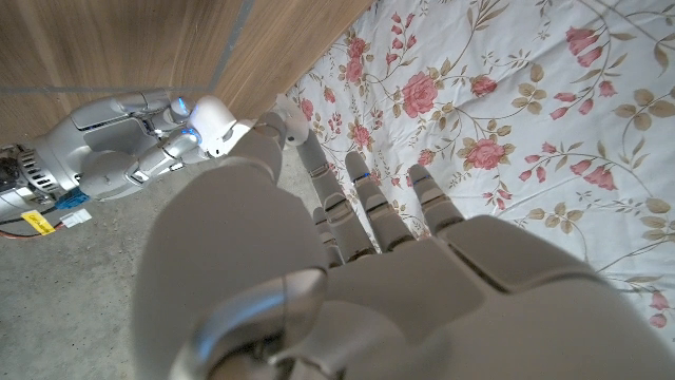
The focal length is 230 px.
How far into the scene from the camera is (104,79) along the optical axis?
429 mm

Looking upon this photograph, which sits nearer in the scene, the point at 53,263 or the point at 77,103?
the point at 77,103

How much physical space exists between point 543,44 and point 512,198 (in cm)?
23.6

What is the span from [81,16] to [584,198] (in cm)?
77.4

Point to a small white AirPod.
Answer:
(287, 119)

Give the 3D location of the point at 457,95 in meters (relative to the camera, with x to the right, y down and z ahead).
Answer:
(0.248, -0.182, 0.467)

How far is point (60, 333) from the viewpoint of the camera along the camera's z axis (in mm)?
517

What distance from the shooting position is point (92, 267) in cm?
56.3

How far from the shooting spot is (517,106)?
1.325 ft

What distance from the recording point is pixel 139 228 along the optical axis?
0.630m

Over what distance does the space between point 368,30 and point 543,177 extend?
17.94 inches

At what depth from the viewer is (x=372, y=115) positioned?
0.617 m

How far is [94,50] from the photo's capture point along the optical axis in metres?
0.364

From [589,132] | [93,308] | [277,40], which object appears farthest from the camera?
[93,308]

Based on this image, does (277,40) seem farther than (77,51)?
Yes

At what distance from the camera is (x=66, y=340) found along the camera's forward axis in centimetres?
52.1

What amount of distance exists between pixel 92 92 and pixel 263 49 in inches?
13.09

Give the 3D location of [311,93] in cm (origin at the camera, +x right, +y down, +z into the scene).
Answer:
(-6.4, -29.2, 73.2)
